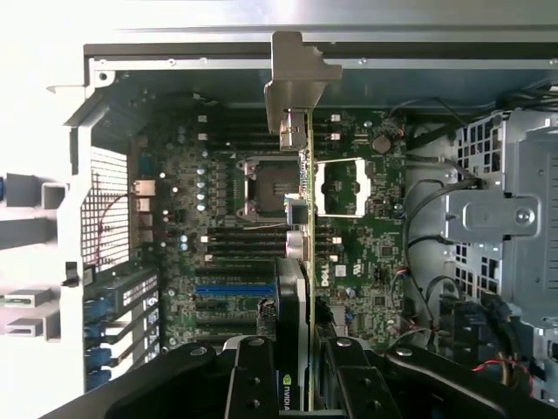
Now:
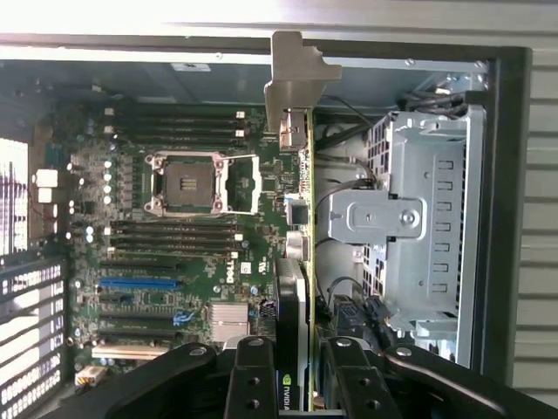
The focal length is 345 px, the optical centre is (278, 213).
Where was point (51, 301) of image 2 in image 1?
[151, 311]
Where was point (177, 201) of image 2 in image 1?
[270, 206]
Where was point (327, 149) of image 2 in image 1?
[415, 150]
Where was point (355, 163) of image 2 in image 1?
[444, 163]
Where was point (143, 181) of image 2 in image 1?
[235, 187]
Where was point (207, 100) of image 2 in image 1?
hidden
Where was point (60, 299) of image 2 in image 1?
[156, 309]
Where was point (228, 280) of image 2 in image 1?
[323, 284]
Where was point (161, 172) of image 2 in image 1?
[254, 177]
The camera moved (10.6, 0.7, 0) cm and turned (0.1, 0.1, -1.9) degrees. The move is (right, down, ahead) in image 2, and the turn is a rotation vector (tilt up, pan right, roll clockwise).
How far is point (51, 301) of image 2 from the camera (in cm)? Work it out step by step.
In image 1: (151, 311)
Lens distortion: small
Corrected for the turn = (151, 311) rotated by (-0.1, -0.1, 1.9) degrees = (147, 307)
Shift in x = 147 - 51 = 96 px
Pixels from centre = 147 - 278 = -131 px
Depth = (focal length · move right - pixels from centre · move ahead) / shift = (345 · 10.6 - (-131) · 0) / 96 = (3657 - 0) / 96 = 3657 / 96 = 38.1 cm
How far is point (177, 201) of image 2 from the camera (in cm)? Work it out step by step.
In image 1: (270, 206)
Lens distortion: small
Corrected for the turn = (270, 206) rotated by (-0.1, -0.1, 1.9) degrees = (270, 206)
Shift in x = 270 - 177 = 93 px
Pixels from centre = 270 - 278 = -8 px
Depth = (focal length · move right - pixels from centre · move ahead) / shift = (345 · 10.6 - (-8) · 0) / 93 = (3657 - 0) / 93 = 3657 / 93 = 39.3 cm
